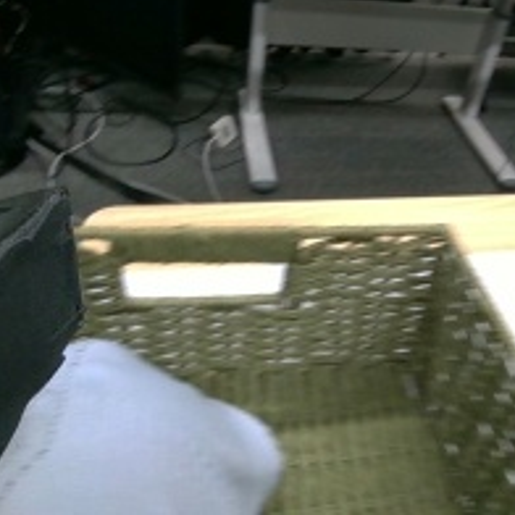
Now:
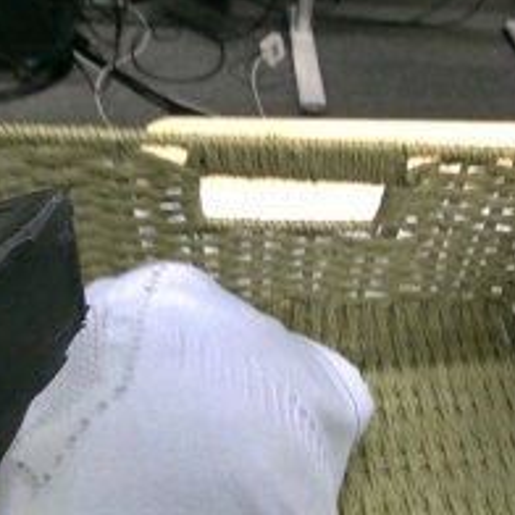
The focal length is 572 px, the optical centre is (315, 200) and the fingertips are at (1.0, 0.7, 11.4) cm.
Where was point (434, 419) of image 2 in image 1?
[344, 471]
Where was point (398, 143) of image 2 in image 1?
[289, 227]
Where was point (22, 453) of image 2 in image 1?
out of view
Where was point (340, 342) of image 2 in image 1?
[260, 406]
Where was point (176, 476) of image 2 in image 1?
out of view
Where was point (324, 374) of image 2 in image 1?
[233, 432]
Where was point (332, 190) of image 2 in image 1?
[239, 270]
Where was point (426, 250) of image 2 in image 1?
[331, 318]
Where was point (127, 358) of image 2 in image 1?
[49, 425]
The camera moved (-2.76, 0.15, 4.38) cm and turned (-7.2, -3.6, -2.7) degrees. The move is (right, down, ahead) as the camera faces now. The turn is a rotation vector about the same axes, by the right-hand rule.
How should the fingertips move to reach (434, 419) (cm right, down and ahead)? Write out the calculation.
Same point in image 1: (344, 471)
Lens distortion: small
Without the rotation = (344, 471) rotated by (7.2, 3.6, 2.7) degrees = (367, 390)
Shift in x = 367 - 434 = -67 px
Pixels from centre = 367 - 315 = 52 px
Depth = (focal length · move right - pixels from centre · move ahead) / shift = (572 · (-2.76) - 52 · 4.38) / (-67) = (-1578.72 - 227.76) / (-67) = -1806.48 / (-67) = 27.0 cm
Right of the camera = (x - centre x) · depth / focal length = (434 - 315) · 27.0 / 572 = 5.6 cm
Down from the camera = (y - centre y) · depth / focal length = (419 - 200) · 27.0 / 572 = 10.3 cm
From the fingertips = (right, down, depth) - fingertips = (5.6, 10.3, 27.0) - (1.0, 0.7, 11.4) = (4.6, 9.6, 15.6) cm
Is that point where the fingertips would close? no
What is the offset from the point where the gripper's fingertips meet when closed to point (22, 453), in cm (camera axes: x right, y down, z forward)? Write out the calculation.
Same point in image 1: out of view, so can't triangulate
Depth by eye ≈ 16.4 cm
Right of the camera = (x - centre x) · depth / focal length = (22 - 315) · 16.4 / 572 = -8.4 cm
Down from the camera = (y - centre y) · depth / focal length = (453 - 200) · 16.4 / 572 = 7.3 cm
From the fingertips = (right, down, depth) - fingertips = (-8.4, 7.3, 16.4) - (1.0, 0.7, 11.4) = (-9.4, 6.6, 5.0) cm
Is that point where the fingertips would close? no
